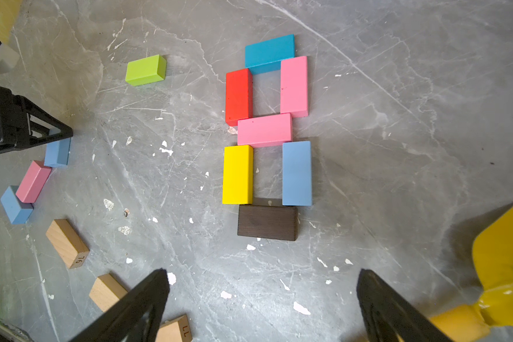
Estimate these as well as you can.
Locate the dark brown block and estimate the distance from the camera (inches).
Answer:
268,223, 7.6 in
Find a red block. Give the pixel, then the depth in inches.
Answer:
239,95, 9.0 in
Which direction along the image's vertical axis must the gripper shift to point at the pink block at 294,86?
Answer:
up
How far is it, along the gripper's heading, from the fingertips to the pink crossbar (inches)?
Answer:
5.7 in
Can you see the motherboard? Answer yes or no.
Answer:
no
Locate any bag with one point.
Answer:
not visible
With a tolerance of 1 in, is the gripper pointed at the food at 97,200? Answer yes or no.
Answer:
can't see any food
